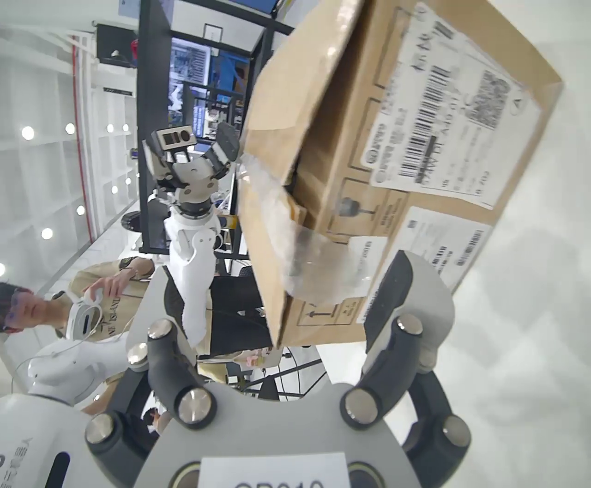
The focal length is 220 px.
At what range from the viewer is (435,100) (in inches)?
4.33

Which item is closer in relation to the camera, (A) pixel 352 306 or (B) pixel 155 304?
(B) pixel 155 304

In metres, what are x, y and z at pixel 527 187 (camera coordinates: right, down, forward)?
(0.180, -0.043, 0.152)

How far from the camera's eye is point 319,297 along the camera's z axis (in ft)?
0.517

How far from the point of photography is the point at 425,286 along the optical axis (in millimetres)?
80

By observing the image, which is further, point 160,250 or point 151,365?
point 160,250

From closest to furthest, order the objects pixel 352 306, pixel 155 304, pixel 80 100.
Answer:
pixel 155 304
pixel 352 306
pixel 80 100

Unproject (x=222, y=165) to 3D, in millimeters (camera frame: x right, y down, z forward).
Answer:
(-100, -119, 340)

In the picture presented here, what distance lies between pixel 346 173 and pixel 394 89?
0.148ft

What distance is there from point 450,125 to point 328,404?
0.150m

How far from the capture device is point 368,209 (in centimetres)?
13.3

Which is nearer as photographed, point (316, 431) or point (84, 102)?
point (316, 431)

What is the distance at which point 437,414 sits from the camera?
0.212ft

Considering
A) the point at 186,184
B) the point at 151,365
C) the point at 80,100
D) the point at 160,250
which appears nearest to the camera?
the point at 151,365

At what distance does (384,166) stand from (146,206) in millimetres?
789

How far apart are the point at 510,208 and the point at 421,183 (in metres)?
0.097

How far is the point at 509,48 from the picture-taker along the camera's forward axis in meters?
0.105

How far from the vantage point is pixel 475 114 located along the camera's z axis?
0.120 metres

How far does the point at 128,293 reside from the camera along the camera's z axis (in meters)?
0.883

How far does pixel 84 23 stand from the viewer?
2044 mm

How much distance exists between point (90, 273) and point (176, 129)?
2.794 feet

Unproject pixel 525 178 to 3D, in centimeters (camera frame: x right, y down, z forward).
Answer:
(18.0, -5.0, 15.3)

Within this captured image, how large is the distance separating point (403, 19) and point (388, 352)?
136 millimetres
